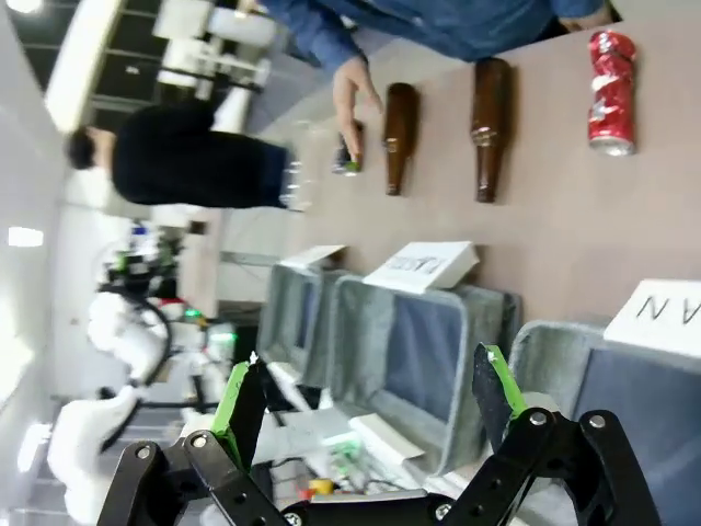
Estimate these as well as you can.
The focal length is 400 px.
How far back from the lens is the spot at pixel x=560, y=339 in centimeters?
36.3 cm

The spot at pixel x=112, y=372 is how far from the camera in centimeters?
495.6 cm

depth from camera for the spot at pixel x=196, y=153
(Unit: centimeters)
111.7 cm

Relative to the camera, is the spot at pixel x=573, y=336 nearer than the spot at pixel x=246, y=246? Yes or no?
yes

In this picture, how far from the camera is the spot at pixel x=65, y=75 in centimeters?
381.7 cm

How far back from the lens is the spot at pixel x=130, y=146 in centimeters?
102.7 cm

